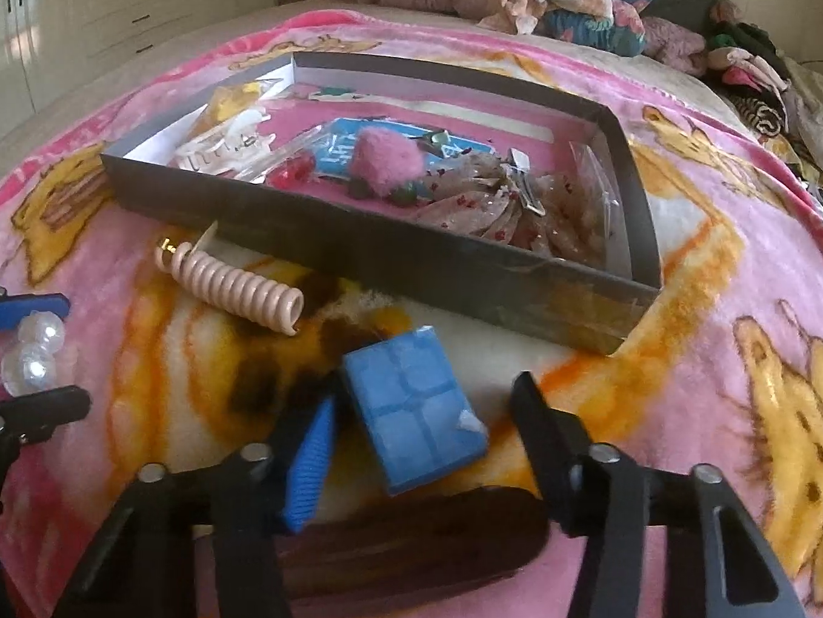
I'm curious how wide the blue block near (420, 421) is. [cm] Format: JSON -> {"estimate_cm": 2.8}
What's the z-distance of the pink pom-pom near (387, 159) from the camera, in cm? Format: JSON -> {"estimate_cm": 16.9}
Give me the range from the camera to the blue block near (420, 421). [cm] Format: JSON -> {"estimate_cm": 9.4}
